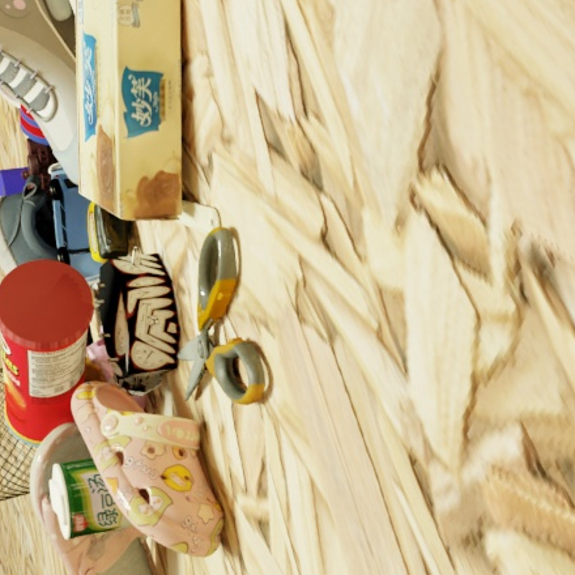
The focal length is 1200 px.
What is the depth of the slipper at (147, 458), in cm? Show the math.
Edges: (114, 384), (195, 556)
Actual span parallel to the image plane ≈ 16.1 cm
Span in the image = √((195 − 114)² + (556 − 384)²) = 190 px
Depth = focal length × actual span ÷ span in the image = 1200 × 16.1 ÷ 190 = 101.7 cm
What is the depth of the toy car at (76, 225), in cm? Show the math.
Edges: (61, 165), (79, 272)
Actual span parallel to the image plane ≈ 11.6 cm
Span in the image = √((79 − 61)² + (272 − 165)²) = 109 px
Depth = focal length × actual span ÷ span in the image = 1200 × 11.6 ÷ 109 = 127.7 cm
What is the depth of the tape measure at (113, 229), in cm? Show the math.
Edges: (95, 203), (95, 259)
Actual span parallel to the image plane ≈ 5.6 cm
Span in the image = 259 − 203 = 56 px
Depth = focal length × actual span ÷ span in the image = 1200 × 5.6 ÷ 56 = 120.0 cm
